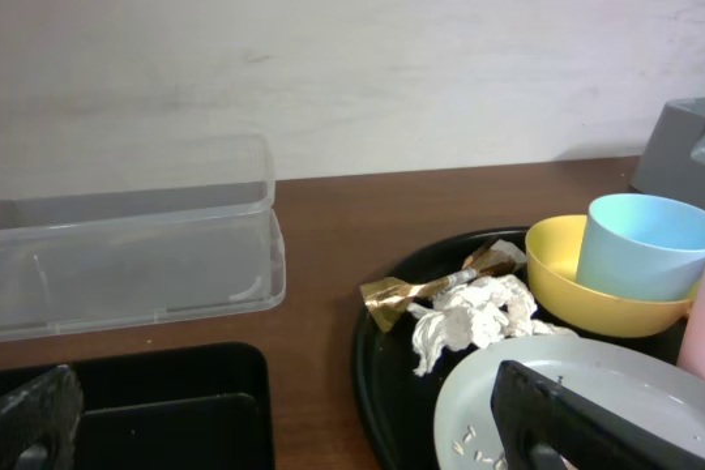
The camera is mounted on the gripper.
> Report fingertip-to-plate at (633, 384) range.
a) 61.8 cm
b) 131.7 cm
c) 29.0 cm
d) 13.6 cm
c) 29.0 cm
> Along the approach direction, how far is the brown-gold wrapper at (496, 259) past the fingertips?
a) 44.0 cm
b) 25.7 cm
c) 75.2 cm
b) 25.7 cm
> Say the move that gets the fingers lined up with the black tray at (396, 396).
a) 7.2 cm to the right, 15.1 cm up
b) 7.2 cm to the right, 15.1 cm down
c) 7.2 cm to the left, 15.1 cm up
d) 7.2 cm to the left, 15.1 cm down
b) 7.2 cm to the right, 15.1 cm down
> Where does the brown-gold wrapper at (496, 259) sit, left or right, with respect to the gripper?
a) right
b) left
a) right
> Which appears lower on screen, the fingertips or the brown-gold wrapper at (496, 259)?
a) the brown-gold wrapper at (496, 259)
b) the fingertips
b) the fingertips
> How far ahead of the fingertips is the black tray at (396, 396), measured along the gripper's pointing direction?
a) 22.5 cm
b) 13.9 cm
b) 13.9 cm
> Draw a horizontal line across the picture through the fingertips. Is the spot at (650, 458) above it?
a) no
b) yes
a) no
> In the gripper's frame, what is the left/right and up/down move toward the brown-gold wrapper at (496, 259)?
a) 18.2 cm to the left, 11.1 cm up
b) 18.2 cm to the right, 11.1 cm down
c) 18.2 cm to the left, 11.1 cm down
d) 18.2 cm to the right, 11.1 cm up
b) 18.2 cm to the right, 11.1 cm down
